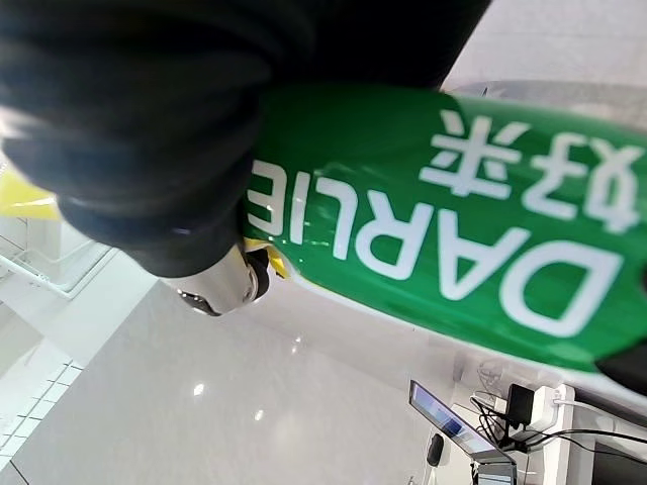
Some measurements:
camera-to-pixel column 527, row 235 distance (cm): 6.3
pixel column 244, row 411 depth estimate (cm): 143.5
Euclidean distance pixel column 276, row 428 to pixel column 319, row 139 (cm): 150.3
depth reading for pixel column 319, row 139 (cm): 7.0
